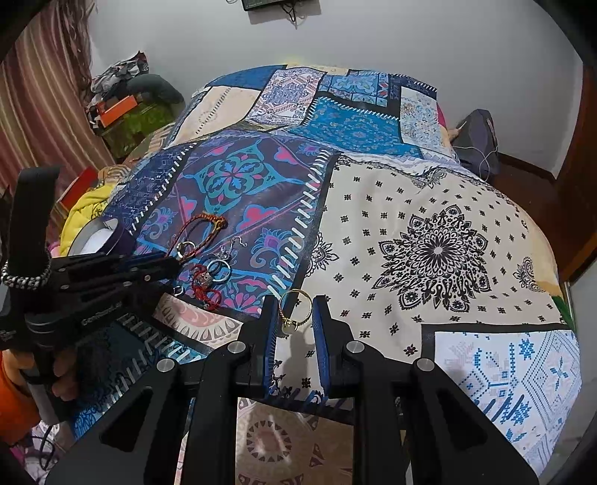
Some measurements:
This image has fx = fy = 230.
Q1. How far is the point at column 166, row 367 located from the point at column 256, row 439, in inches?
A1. Somewhere around 3.4 inches.

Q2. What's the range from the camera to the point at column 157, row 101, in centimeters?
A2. Looks like 124.4 centimeters.

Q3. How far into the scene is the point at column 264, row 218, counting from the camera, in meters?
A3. It's about 0.212 meters away.

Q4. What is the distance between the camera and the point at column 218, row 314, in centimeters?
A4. I'd estimate 16.4 centimeters.

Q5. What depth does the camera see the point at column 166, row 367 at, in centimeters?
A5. Maybe 6.2 centimeters.

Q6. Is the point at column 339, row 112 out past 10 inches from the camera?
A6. yes

